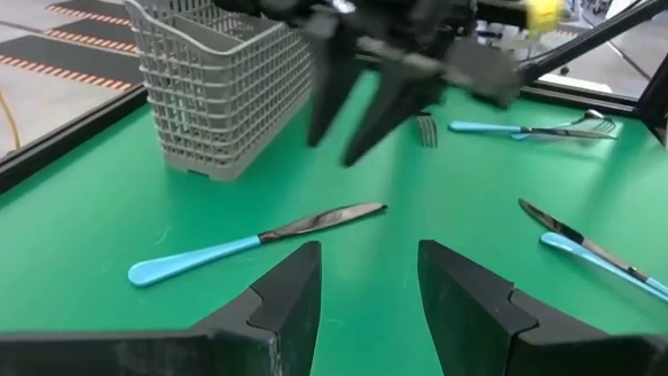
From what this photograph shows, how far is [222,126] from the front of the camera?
351mm

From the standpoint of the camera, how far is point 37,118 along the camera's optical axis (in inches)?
80.20

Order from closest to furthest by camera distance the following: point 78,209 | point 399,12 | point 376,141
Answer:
1. point 399,12
2. point 376,141
3. point 78,209

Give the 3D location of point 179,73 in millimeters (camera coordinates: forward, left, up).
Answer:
(329, 136, 100)

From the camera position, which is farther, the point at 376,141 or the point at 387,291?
the point at 387,291

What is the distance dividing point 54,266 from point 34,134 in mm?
2122

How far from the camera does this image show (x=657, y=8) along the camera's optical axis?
530 millimetres

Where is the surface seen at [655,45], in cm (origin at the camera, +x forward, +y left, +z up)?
(335.0, -295.1, 130.6)

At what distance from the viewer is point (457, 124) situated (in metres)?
0.525

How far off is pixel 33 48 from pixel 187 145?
3.307 m

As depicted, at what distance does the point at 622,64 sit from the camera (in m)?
3.268

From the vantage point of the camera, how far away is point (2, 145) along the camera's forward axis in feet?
5.984

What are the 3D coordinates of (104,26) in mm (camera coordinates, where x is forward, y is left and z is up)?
(3264, 1992, 1399)

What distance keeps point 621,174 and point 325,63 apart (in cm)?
43.6

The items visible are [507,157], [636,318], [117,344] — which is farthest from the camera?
[507,157]

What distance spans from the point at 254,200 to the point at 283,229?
0.053m

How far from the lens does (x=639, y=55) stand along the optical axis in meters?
3.303

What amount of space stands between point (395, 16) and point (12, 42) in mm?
3687

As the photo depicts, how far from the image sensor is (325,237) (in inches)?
13.28

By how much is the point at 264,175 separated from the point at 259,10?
0.192 meters

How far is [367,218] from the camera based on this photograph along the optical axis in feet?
1.193

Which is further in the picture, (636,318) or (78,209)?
(78,209)
